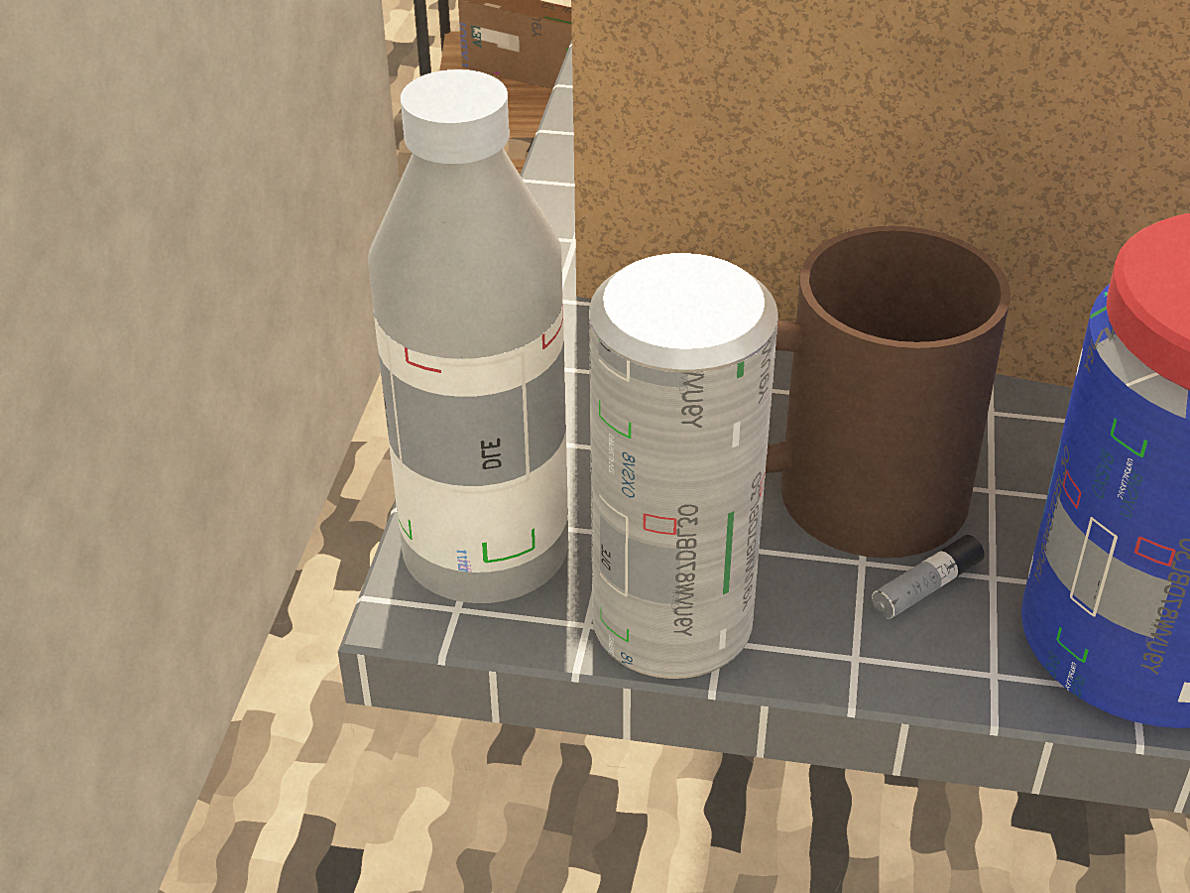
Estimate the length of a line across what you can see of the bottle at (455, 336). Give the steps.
Physical span ~ 5.7 cm
Edges: (377, 339), (563, 333)
Span in pixels = sqrt((563 - 377)**2 + (339 - 333)**2) = 186 px
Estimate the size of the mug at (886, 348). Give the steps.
Physical span ~ 11.4 cm
Edges: (846, 552), (910, 227)
Span in pixels = sqrt((910 - 846)**2 + (552 - 227)**2) = 331 px
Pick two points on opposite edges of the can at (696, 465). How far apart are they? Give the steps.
Physical span ~ 5.1 cm
Edges: (591, 465), (765, 465)
Span in pixels = 765 - 591 = 174 px
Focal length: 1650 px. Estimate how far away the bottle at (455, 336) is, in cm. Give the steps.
Depth = focal length * physical span / span in pixels = 1650 * 5.7 / 186 = 50.6 cm
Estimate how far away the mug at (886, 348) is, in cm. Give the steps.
Depth = focal length * physical span / span in pixels = 1650 * 11.4 / 331 = 56.8 cm
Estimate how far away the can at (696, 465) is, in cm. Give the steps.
Depth = focal length * physical span / span in pixels = 1650 * 5.1 / 174 = 48.4 cm
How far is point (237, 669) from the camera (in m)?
1.456
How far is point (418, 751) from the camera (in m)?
1.427
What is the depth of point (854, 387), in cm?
53.0
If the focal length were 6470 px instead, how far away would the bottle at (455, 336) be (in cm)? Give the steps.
Depth = focal length * physical span / span in pixels = 6470 * 5.7 / 186 = 198.3 cm
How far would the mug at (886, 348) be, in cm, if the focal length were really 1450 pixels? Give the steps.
Depth = focal length * physical span / span in pixels = 1450 * 11.4 / 331 = 49.9 cm
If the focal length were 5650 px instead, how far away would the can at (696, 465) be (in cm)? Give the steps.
Depth = focal length * physical span / span in pixels = 5650 * 5.1 / 174 = 165.6 cm
